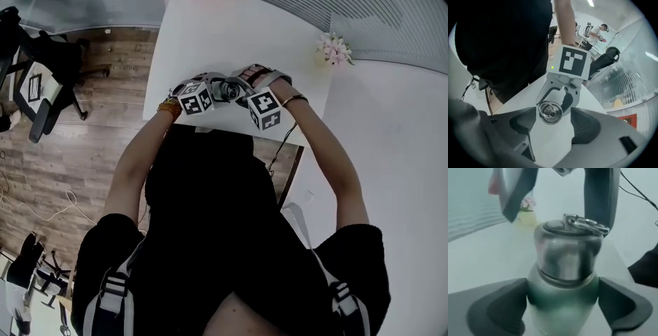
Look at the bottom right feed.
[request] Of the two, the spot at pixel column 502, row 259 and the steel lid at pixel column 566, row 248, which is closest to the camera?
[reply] steel lid at pixel column 566, row 248
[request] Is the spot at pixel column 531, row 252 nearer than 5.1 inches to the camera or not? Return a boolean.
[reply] False
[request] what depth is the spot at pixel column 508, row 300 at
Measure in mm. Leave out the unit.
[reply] 64
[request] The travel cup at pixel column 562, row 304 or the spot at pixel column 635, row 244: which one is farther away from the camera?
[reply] spot at pixel column 635, row 244
